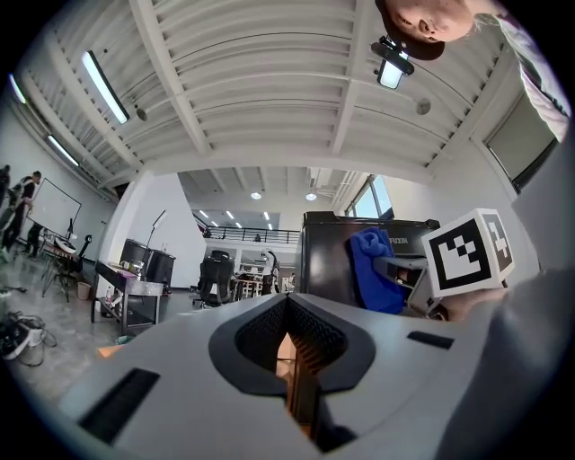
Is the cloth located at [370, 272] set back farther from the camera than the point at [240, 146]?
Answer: No
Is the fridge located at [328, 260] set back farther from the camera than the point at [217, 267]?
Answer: No
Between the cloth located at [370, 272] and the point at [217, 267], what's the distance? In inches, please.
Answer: 84.4
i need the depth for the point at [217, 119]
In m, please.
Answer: 1.438
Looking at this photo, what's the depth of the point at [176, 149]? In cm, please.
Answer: 179.4
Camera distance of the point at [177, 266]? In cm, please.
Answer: 345.7
